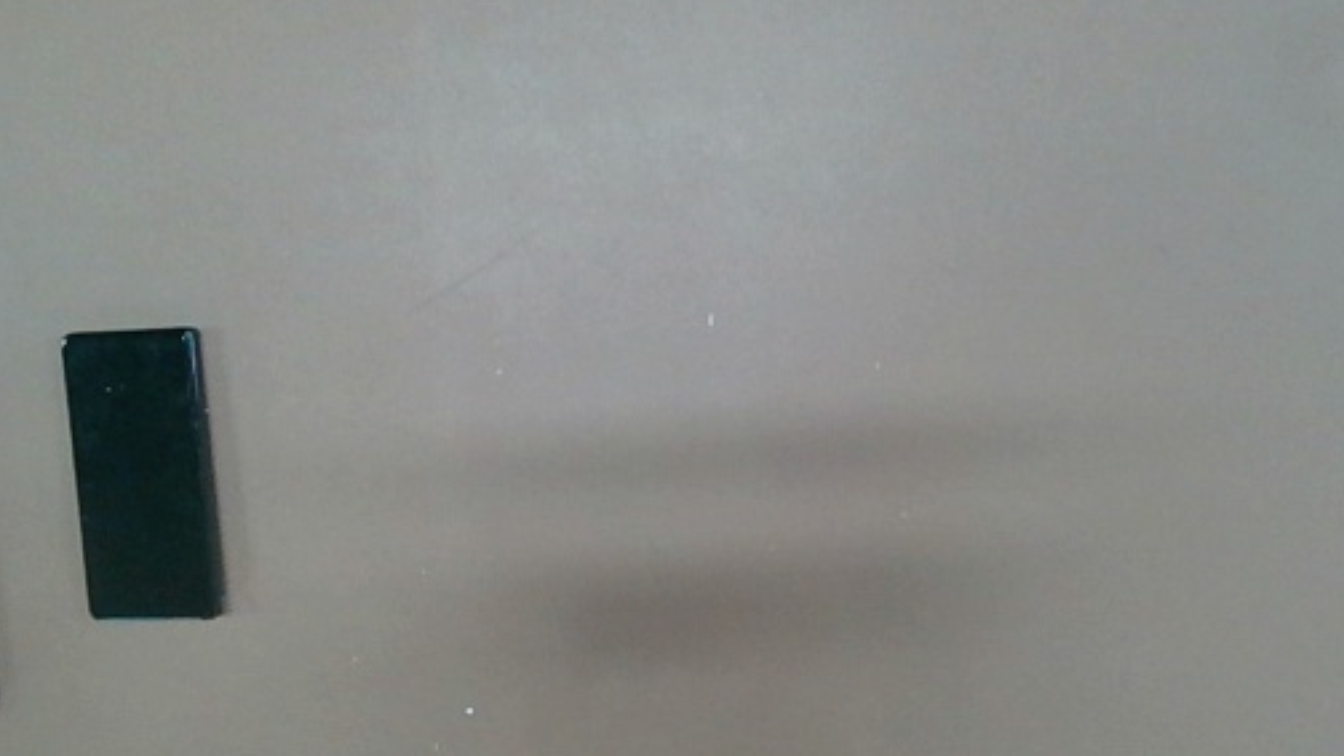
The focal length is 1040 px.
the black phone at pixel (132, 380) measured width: 7.7 centimetres
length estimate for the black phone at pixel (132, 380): 15.4 centimetres
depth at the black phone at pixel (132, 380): 54.6 centimetres
